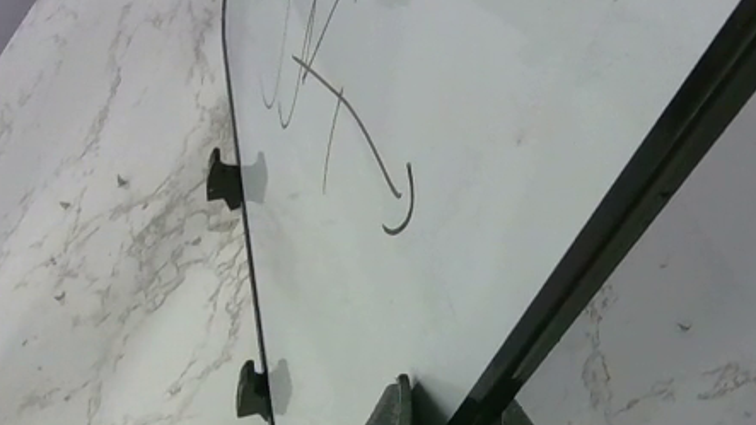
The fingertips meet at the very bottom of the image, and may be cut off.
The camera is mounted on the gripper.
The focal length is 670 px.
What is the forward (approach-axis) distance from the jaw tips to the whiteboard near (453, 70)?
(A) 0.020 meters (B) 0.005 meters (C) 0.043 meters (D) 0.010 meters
(C) 0.043 meters
